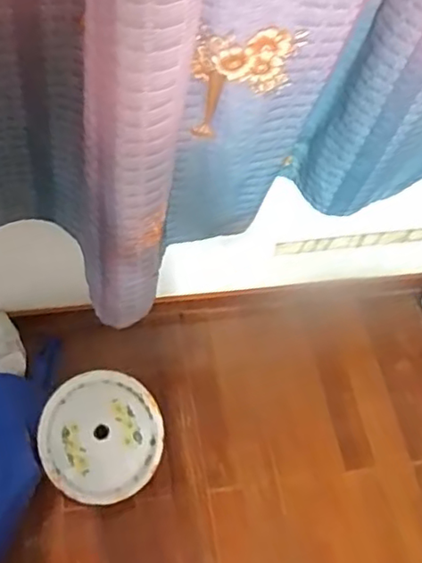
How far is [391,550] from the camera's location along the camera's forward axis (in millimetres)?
1200

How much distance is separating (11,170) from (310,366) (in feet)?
2.824

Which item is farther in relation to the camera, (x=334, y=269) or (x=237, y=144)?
(x=334, y=269)

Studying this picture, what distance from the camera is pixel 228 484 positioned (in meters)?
1.221

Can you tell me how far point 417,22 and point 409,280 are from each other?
0.947 metres

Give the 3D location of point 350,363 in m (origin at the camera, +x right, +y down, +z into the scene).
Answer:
(0.299, 0.171, 1.363)

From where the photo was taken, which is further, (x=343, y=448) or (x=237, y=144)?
(x=343, y=448)

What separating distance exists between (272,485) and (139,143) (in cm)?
95.1

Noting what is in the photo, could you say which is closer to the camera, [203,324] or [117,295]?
[117,295]

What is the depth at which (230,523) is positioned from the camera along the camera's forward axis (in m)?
1.189

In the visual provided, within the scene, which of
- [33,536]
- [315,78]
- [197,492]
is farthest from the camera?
[197,492]

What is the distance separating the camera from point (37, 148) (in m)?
0.654

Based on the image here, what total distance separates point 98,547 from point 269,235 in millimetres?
675

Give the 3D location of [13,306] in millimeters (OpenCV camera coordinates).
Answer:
(-395, 47, 1149)

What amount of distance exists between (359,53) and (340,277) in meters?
0.805

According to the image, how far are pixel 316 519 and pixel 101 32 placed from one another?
42.21 inches

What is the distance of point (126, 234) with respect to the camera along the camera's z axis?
0.535m

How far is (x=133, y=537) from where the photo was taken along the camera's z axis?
1.181 m

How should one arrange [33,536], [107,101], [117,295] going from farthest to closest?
[33,536]
[117,295]
[107,101]

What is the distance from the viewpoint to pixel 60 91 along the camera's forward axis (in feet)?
1.892

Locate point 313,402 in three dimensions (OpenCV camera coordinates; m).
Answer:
(0.210, 0.246, 1.307)

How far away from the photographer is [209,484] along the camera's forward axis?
1.218 metres

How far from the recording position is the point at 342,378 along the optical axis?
134.3 centimetres
